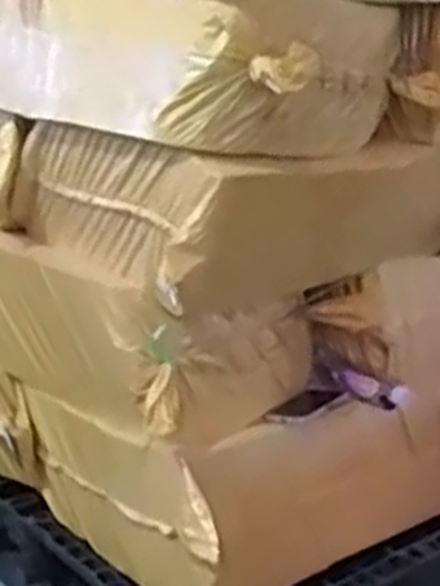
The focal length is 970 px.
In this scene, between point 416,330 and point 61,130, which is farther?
point 416,330

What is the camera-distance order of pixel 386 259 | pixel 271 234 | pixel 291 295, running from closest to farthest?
pixel 271 234 → pixel 291 295 → pixel 386 259

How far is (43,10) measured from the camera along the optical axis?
1459mm

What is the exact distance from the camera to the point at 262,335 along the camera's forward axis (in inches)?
61.59

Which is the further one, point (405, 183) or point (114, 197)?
point (405, 183)

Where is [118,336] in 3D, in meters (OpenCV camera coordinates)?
(-0.152, 0.064, 1.469)

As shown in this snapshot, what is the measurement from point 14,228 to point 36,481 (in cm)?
44.0

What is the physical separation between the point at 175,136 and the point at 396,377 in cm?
64.6

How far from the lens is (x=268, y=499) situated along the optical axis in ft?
4.83

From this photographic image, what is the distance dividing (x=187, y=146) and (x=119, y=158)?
0.16 metres

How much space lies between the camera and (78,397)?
1652 mm

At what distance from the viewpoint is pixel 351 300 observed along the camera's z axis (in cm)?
167.2

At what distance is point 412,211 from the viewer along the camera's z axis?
167.7 cm

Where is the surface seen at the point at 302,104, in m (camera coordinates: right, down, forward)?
(0.117, -0.268, 1.353)

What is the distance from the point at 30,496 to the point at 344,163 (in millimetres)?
801

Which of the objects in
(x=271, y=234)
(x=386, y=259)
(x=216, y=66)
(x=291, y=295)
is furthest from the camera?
(x=386, y=259)

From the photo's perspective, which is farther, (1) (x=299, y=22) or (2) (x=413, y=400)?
(2) (x=413, y=400)

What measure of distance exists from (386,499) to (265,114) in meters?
0.68

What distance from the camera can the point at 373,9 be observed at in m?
1.43

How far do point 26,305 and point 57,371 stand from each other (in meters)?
0.12

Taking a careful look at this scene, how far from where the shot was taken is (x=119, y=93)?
4.634 ft

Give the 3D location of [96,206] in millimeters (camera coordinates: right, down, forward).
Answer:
(-185, -130, 1448)

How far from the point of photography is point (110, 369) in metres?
1.58
